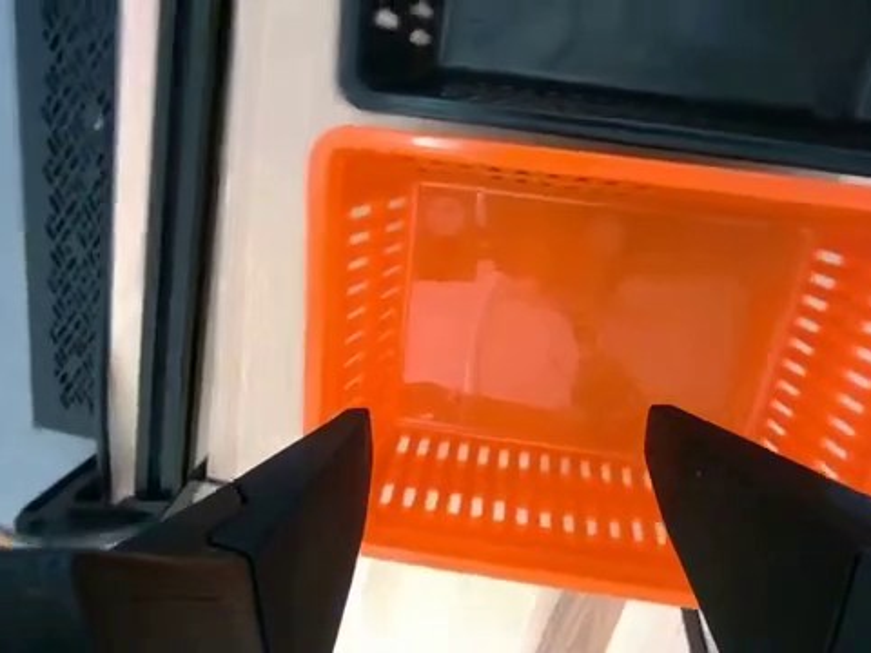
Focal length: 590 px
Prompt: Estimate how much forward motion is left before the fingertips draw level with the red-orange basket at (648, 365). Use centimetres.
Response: 10.6 cm

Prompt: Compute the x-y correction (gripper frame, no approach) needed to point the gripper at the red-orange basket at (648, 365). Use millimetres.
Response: right 62 mm, down 31 mm

